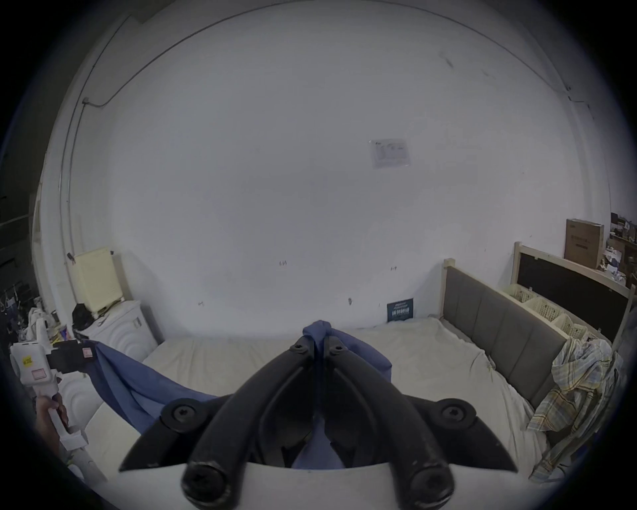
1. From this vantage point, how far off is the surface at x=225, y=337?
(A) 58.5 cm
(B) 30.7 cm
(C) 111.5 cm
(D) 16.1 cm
(C) 111.5 cm
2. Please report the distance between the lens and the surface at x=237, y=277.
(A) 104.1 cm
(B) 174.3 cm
(A) 104.1 cm
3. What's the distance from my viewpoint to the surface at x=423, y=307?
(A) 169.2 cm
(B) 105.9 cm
(B) 105.9 cm
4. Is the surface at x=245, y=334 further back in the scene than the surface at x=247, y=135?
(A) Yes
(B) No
(A) Yes
